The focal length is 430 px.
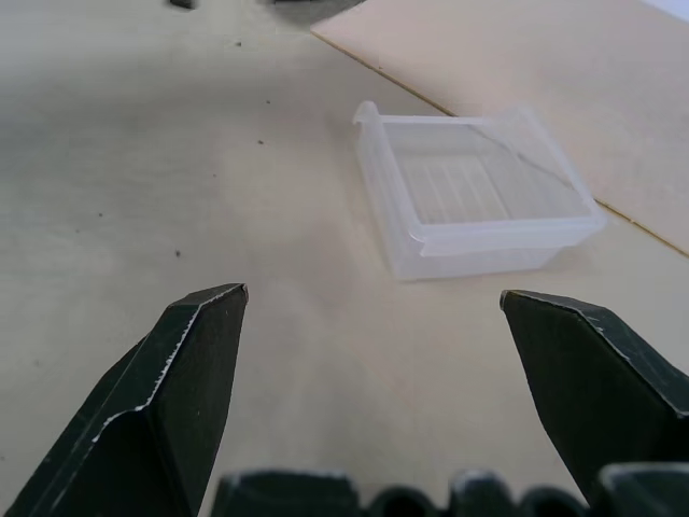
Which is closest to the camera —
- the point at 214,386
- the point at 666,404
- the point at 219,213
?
the point at 666,404

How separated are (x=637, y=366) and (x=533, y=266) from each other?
185 millimetres

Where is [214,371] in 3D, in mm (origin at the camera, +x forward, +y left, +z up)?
(80, 24, -21)

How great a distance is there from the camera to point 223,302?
87 mm

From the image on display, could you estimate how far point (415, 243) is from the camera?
20.4cm

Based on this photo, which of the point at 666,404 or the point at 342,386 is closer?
the point at 666,404

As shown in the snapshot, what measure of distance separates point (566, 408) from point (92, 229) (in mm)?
200

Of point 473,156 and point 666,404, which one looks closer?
point 666,404

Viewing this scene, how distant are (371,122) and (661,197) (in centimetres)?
22.0

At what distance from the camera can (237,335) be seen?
0.323ft

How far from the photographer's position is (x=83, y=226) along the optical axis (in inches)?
7.68

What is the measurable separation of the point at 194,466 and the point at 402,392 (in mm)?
119

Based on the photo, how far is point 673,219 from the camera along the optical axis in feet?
0.949

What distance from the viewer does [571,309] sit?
0.255ft

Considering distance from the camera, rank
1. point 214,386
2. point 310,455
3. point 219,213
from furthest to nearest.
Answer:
point 219,213 > point 310,455 > point 214,386

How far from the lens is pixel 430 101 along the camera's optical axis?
1.029ft

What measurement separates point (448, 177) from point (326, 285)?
0.112 meters

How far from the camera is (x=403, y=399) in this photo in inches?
6.83

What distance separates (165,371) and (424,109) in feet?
0.944

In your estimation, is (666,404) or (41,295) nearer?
(666,404)

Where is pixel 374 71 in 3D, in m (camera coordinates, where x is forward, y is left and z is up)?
(0.323, -0.026, 0.143)

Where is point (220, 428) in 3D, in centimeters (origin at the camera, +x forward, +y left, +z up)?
(8.2, 2.3, -3.3)

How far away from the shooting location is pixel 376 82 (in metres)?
0.316
